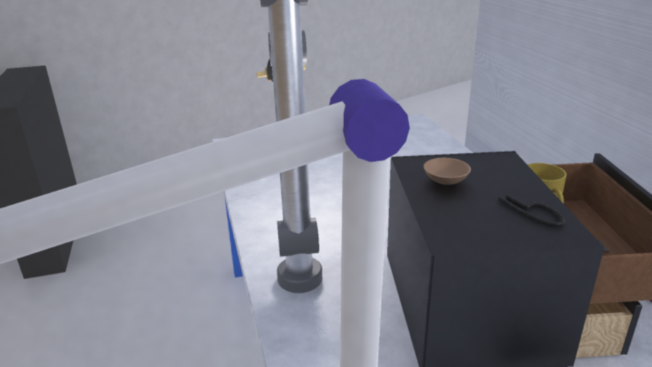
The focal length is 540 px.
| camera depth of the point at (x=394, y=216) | 119 centimeters. |
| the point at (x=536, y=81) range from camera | 181 centimeters. |
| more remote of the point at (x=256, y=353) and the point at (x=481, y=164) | The point at (x=256, y=353). |
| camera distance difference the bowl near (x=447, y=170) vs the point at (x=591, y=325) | 15 centimeters. |
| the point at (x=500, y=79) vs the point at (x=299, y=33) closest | The point at (x=299, y=33). |
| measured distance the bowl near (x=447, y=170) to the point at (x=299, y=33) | 41 centimeters. |
